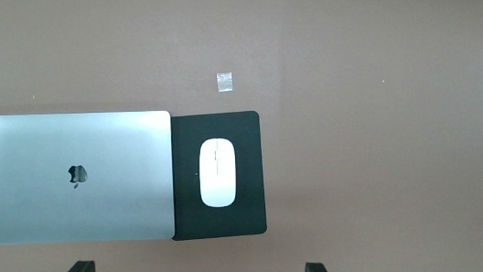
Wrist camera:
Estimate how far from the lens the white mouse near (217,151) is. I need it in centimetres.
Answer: 58.5 centimetres
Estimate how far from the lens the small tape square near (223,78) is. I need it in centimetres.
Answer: 58.4 centimetres
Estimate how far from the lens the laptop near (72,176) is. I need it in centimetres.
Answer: 57.2 centimetres
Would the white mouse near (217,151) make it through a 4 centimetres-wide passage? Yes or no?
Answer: No
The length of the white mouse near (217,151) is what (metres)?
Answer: 0.112 metres
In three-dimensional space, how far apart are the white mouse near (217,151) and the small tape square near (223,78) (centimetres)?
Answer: 12.1 centimetres
